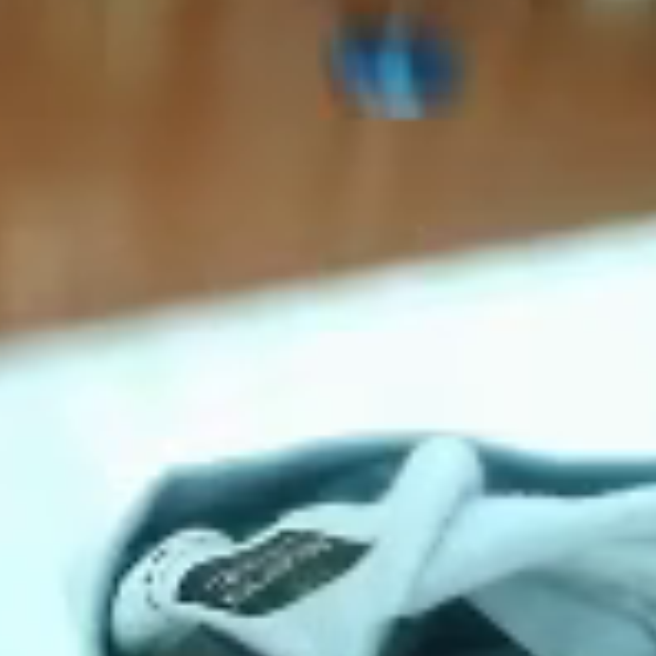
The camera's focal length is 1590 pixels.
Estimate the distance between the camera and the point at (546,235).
2.13 meters
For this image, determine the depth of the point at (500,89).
2.36 meters
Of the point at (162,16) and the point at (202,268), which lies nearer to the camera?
the point at (202,268)
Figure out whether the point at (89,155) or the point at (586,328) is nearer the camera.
the point at (586,328)
